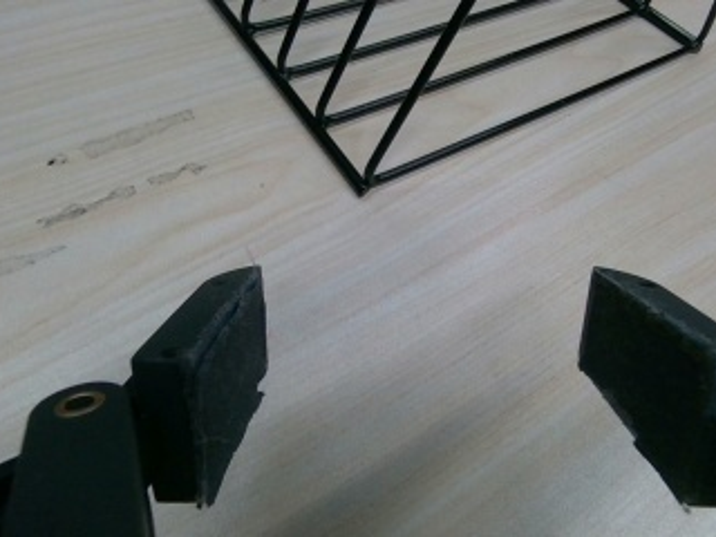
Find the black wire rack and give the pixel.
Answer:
[468, 77]

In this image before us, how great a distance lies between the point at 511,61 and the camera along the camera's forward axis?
0.688 feet

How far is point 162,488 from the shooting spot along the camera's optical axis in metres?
0.071

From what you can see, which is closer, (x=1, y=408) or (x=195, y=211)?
(x=1, y=408)

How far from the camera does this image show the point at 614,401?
0.087 metres

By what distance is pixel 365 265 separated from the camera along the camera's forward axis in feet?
0.502

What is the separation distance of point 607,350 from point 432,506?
0.059 metres

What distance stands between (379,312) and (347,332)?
11 mm

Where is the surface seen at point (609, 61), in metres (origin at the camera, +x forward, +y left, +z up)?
(0.215, -0.115, 0.095)

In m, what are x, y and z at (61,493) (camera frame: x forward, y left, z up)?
(0.051, 0.030, -0.023)

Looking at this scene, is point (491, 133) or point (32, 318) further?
point (491, 133)

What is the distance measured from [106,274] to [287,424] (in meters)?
0.071

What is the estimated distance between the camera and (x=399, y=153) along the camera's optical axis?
0.178 meters

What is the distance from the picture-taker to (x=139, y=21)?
210 millimetres

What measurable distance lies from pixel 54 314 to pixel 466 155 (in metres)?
0.143

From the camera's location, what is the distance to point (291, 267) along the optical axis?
151mm

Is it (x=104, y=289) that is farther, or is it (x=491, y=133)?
(x=491, y=133)

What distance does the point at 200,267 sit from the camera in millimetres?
150
